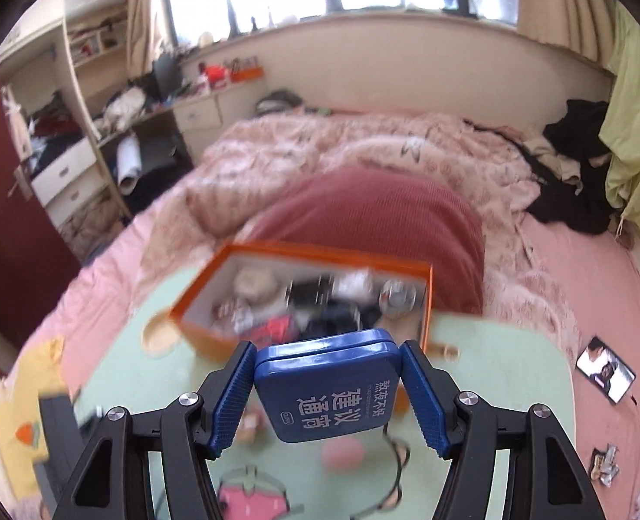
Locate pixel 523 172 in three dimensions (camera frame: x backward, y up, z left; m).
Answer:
(-0.656, 0.299, -0.656)

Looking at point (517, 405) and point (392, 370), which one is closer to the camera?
point (392, 370)

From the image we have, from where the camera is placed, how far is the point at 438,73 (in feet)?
3.000

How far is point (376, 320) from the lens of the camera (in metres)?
0.250

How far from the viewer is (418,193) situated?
0.325 metres

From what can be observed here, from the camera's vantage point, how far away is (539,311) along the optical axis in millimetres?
297

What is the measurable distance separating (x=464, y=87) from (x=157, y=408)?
1434mm

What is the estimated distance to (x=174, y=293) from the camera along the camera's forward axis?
1.176 ft

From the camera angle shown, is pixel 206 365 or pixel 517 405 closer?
pixel 517 405

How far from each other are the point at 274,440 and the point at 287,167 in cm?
59.8

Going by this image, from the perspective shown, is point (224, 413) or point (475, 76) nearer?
point (224, 413)

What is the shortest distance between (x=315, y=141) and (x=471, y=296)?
2.395ft

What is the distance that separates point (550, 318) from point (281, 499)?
42.2 cm

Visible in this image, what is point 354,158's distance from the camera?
0.543 metres

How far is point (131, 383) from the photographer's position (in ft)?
0.808

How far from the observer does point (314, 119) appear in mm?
884

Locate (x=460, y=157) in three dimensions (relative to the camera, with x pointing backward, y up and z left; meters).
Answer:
(-0.496, 0.227, -0.302)

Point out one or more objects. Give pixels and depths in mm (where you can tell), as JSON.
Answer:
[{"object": "blue tin", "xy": [328, 389], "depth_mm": 102}, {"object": "pink bed", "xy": [566, 285]}]
